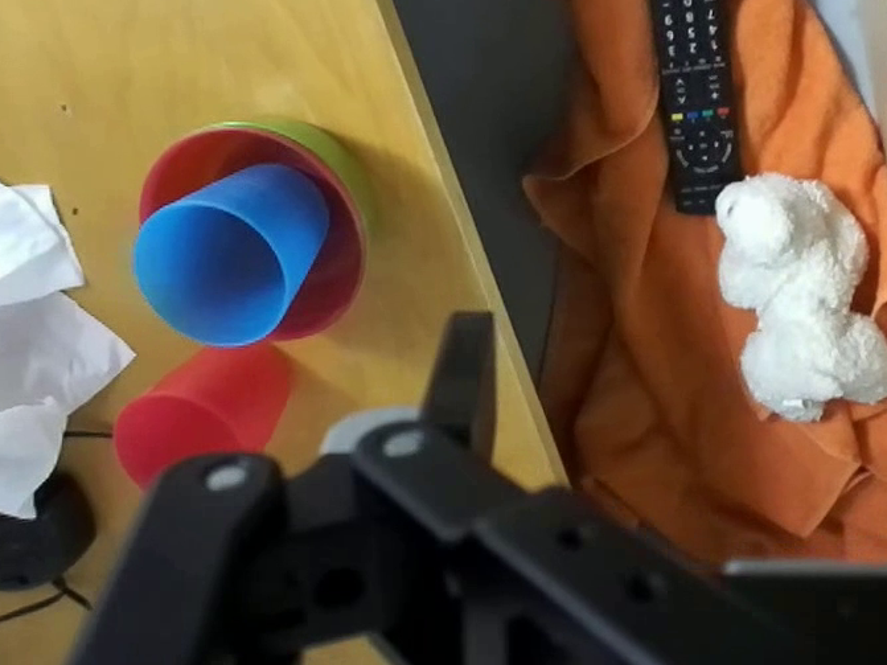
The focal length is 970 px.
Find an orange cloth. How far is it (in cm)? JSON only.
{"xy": [635, 283], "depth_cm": 73.3}
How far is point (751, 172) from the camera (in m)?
0.707
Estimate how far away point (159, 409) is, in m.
0.504
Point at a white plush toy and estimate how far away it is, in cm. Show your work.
Pixel: (808, 295)
Endpoints: (767, 176), (829, 400)
Size in the image = sqrt((829 - 767)^2 + (400 - 176)^2) = 232 px
Real size ≈ 15.7 cm
Depth = focal length * real size / size in the image = 970 * 15.7 / 232 = 65.6 cm
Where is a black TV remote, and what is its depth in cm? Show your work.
Pixel: (692, 52)
Endpoints: (656, 65), (729, 58)
Size in the image = sqrt((729 - 656)^2 + (65 - 58)^2) = 73 px
Real size ≈ 5.0 cm
Depth = focal length * real size / size in the image = 970 * 5.0 / 73 = 66.4 cm
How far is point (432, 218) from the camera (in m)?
0.533
